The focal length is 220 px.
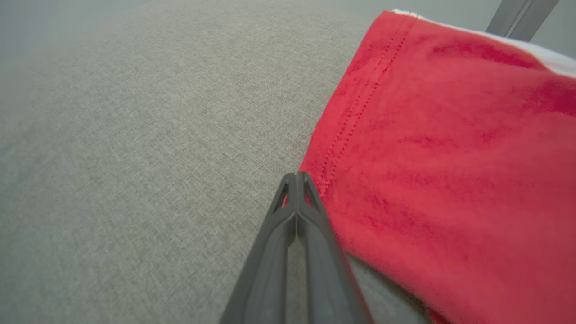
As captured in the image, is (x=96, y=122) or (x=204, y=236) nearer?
(x=204, y=236)

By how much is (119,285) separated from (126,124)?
4.39 inches

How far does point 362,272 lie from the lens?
3.56 inches

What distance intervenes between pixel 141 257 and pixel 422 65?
167 mm

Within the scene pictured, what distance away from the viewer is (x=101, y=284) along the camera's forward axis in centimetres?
10.0

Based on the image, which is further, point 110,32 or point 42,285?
point 110,32

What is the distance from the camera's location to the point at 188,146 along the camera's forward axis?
0.466 feet

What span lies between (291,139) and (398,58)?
7.2 centimetres

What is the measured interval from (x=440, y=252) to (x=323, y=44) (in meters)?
0.20

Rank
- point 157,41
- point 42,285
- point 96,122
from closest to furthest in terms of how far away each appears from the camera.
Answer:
1. point 42,285
2. point 96,122
3. point 157,41

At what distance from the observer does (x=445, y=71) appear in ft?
0.37

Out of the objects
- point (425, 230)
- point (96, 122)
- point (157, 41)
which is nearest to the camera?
point (425, 230)

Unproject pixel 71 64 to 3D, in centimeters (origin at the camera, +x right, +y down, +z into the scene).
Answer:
(-23.0, -10.4, 22.6)

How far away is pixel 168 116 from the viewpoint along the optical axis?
16.1 cm

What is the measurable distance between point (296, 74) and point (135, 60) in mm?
163

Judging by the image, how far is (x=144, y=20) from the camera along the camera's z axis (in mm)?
286

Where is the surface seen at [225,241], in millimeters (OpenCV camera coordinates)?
(-30, 38, 105)

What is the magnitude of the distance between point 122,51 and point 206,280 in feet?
0.85

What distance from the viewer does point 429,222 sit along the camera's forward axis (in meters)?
0.08

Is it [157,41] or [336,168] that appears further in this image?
[157,41]

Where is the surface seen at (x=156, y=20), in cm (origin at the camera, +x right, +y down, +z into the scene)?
(-17.0, -18.4, 28.2)

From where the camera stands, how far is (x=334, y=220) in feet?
0.31

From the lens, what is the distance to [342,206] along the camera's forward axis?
9.7cm
